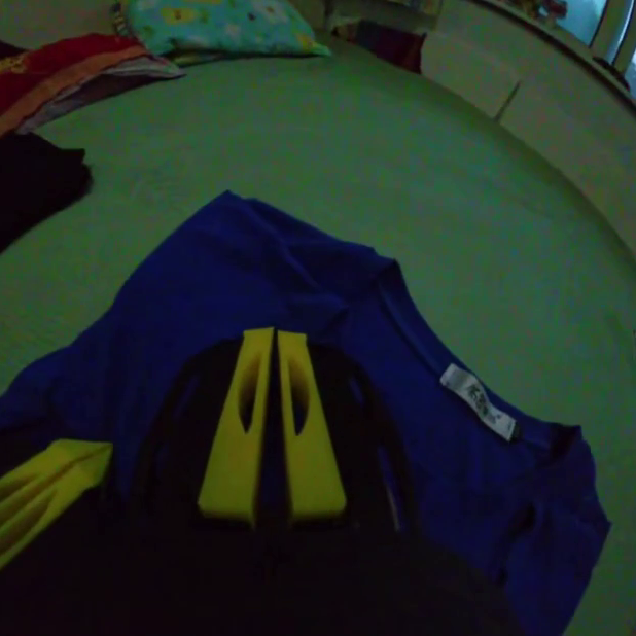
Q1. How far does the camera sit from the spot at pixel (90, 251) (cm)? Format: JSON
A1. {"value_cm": 25.0}

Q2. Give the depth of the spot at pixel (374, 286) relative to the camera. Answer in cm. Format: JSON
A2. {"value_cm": 28.7}

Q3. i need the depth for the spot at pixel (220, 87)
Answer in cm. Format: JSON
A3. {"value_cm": 58.1}

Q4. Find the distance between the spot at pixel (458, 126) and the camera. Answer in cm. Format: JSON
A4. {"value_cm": 81.6}

